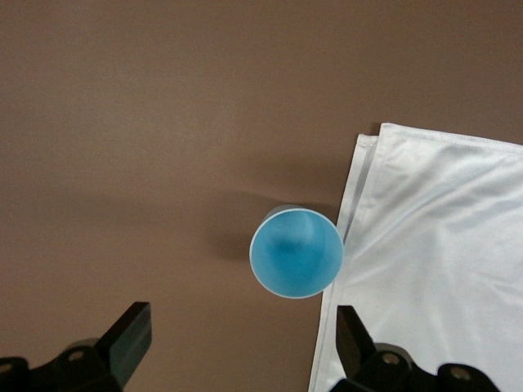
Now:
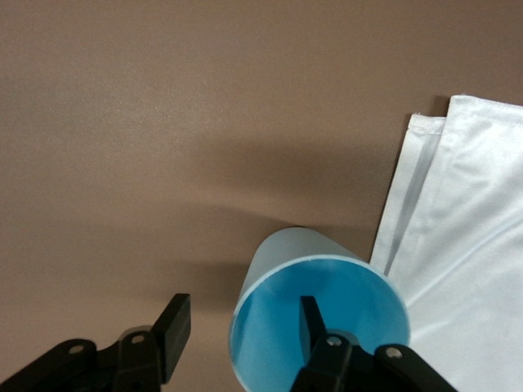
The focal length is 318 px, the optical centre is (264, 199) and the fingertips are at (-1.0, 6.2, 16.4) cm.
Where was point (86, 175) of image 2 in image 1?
[160, 172]
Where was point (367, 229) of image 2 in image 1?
[334, 205]
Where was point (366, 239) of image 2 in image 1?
[333, 212]
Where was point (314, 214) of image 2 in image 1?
[300, 196]
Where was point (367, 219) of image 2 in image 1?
[333, 199]
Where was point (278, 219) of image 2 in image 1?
[277, 199]
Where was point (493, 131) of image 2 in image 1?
[408, 144]
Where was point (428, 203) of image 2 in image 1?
[370, 189]
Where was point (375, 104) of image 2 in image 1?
[336, 128]
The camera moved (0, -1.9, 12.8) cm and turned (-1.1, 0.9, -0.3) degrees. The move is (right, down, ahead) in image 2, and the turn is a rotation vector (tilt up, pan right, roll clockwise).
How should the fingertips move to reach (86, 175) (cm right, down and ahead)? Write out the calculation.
Match in image 1: (160, 172)
Lens distortion: small
Without the rotation = (160, 172) rotated by (1.1, -0.9, 0.3) degrees = (154, 165)
Parallax in x = 154 - 86 = 68 px
Pixels from centre = 154 - 264 = -110 px
Depth = (focal length * move right - pixels from centre * move ahead) / parallax = (318 * 0 - (-110) * 12.8) / 68 = (0 - (-1408)) / 68 = 1408 / 68 = 20.7 cm
Right of the camera = (x - centre x) * depth / focal length = (86 - 264) * 20.7 / 318 = -11.6 cm
Down from the camera = (y - centre y) * depth / focal length = (175 - 199) * 20.7 / 318 = -1.6 cm
Offset = (right, down, depth) - fingertips = (-11.6, -1.6, 20.7) - (-1.0, 6.2, 16.4) = (-10.6, -7.8, 4.3) cm
Between the fingers? no
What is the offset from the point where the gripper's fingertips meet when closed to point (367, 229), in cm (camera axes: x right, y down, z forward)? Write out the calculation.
Match in image 1: (334, 205)
Lens distortion: small
Without the rotation = (334, 205) rotated by (1.1, -0.9, 0.3) degrees = (329, 199)
Parallax in x = 329 - 367 = -38 px
Pixels from centre = 329 - 264 = 65 px
Depth = (focal length * move right - pixels from centre * move ahead) / parallax = (318 * 0 - 65 * 12.8) / (-38) = (0 - 832) / (-38) = -832 / (-38) = 21.9 cm
Right of the camera = (x - centre x) * depth / focal length = (367 - 264) * 21.9 / 318 = 7.1 cm
Down from the camera = (y - centre y) * depth / focal length = (229 - 199) * 21.9 / 318 = 2.1 cm
Offset = (right, down, depth) - fingertips = (7.1, 2.1, 21.9) - (-1.0, 6.2, 16.4) = (8.1, -4.1, 5.5) cm
Between the fingers? no
